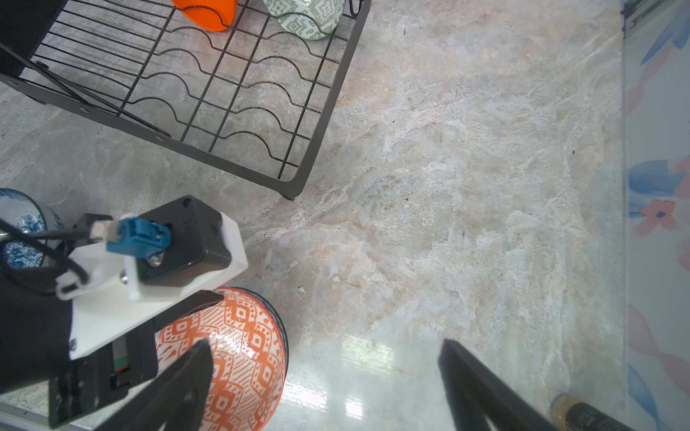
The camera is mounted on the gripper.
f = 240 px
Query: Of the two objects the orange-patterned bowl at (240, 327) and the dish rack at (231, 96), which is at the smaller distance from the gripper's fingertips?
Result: orange-patterned bowl
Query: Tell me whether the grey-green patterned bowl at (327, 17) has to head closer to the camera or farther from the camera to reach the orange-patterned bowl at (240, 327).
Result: closer
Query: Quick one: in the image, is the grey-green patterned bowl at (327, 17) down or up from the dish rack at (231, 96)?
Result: up
